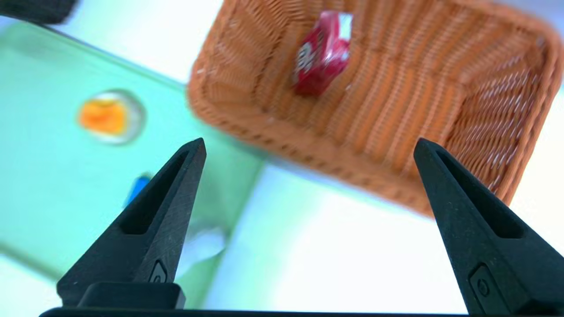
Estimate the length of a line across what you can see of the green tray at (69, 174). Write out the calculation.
Actual size ≈ 27.0 cm
Opposite edges: (57, 277), (143, 69)
Apparent size = √((143 - 57)² + (277 - 69)²) = 225 px
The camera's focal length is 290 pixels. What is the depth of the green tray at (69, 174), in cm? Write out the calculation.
Depth = focal length · actual size / apparent size = 290 · 27.0 / 225 = 34.8 cm
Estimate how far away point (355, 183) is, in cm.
24.0
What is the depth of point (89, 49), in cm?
36.2
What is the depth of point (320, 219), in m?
0.33
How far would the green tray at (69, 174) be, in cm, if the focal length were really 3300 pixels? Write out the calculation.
Depth = focal length · actual size / apparent size = 3300 · 27.0 / 225 = 396.0 cm
